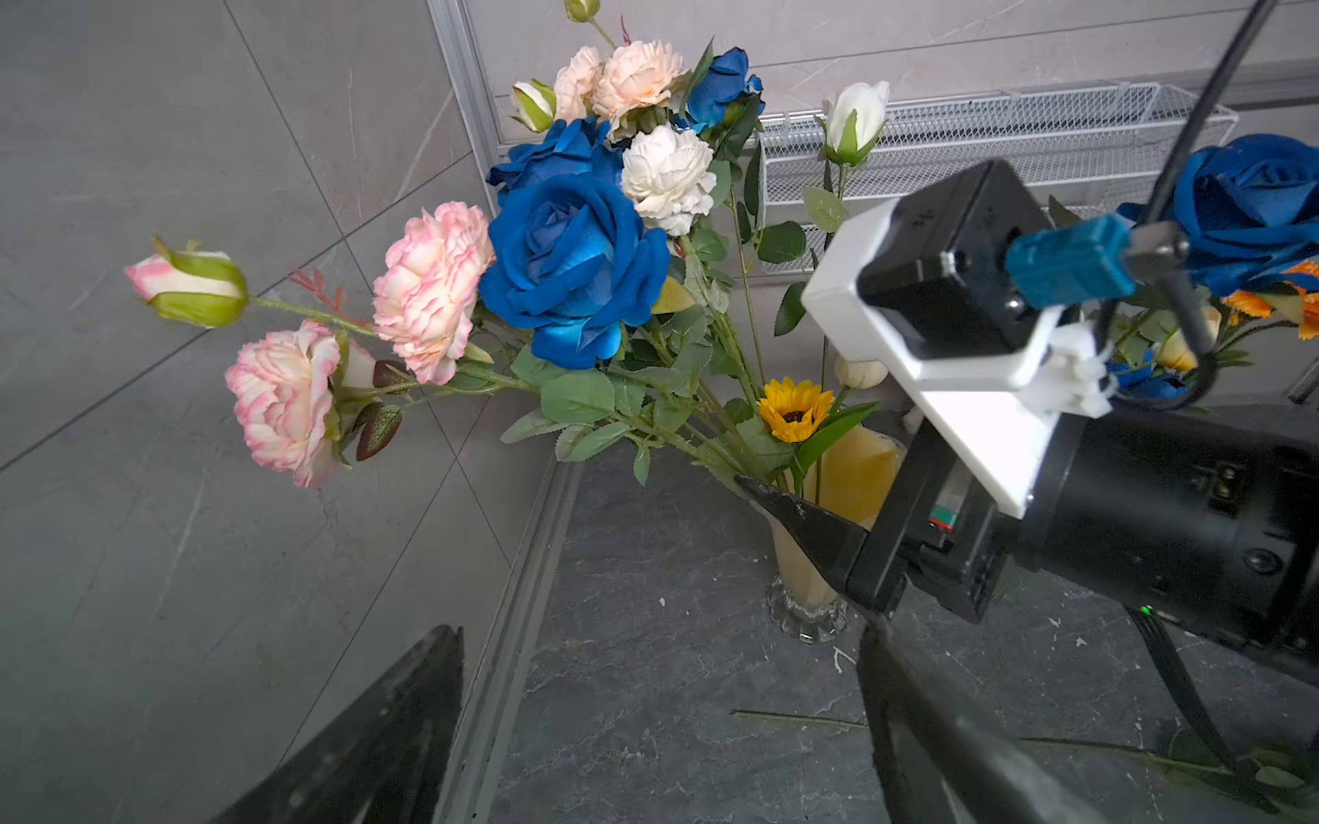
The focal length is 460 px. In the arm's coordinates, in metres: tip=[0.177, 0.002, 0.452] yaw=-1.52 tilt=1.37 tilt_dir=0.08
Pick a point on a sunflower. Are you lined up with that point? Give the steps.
Sunflower: pixel (794, 404)
Going straight down, the gripper lands: below the image
Gap right in the image ≈ 0.104 m
Gap up in the image ≈ 0.280 m
Image right, in the arm's axes = (cos(yaw), sin(yaw)) = (cos(-1.52), sin(-1.52)) = (0.051, -0.999)
Image up, in the arm's axes = (-sin(yaw), cos(yaw)) = (0.999, 0.051)
Move = gap right × image right + gap up × image up = 0.104 × (0.051, -0.999) + 0.280 × (0.999, 0.051) = (0.285, -0.090) m
Goal = tip + move = (0.177, 0.002) + (0.285, -0.090) = (0.462, -0.088) m
Length of the move = √(0.285² + (-0.090)²) = 0.299 m
Lined up (within 0.02 m)? 0.299 ≥ 0.02, so no
